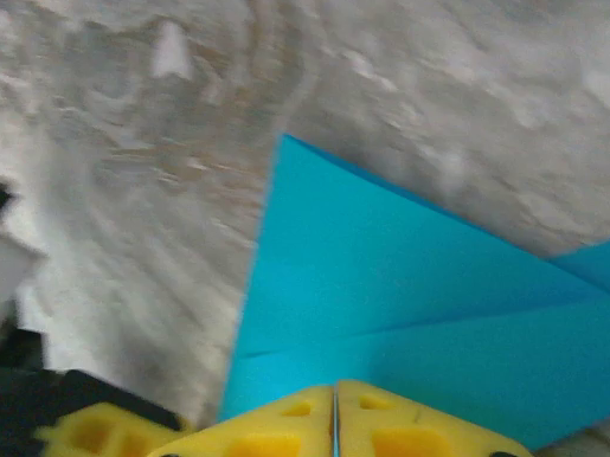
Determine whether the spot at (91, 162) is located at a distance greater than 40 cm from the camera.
No.
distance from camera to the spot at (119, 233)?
18.5 cm.
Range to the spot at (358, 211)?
9.2 cm.
